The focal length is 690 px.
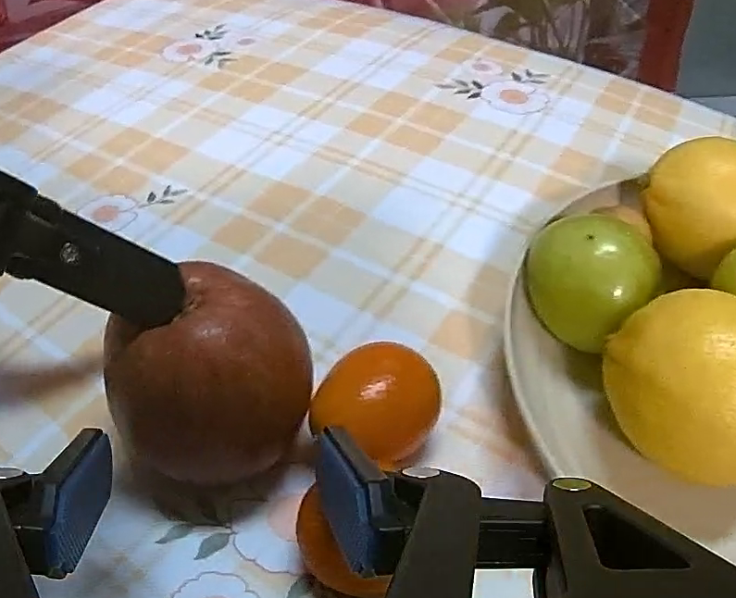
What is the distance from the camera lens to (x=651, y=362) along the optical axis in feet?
0.588

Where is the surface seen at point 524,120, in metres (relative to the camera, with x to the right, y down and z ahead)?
(0.086, -0.093, 0.356)

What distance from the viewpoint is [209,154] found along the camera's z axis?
334mm

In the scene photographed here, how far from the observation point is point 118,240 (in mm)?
155

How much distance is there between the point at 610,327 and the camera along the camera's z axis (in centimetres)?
21.1

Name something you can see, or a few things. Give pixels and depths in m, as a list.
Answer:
- plate (570, 406): 0.220 m
- lemon (704, 385): 0.169 m
- tablecloth (339, 152): 0.332 m

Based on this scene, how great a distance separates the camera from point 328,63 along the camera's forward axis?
0.404m

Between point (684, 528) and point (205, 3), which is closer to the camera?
point (684, 528)

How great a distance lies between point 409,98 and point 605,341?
0.207m

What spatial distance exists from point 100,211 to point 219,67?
0.491 ft

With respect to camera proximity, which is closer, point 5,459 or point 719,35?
point 5,459

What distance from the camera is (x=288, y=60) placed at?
0.409 meters

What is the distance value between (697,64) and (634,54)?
54.7 cm

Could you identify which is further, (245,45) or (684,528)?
(245,45)

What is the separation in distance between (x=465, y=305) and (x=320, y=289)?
0.182 feet

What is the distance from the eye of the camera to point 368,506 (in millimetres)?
103

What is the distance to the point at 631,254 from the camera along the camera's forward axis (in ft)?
0.702

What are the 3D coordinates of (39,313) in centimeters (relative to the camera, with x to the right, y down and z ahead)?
(-13.1, 0.6, 25.4)
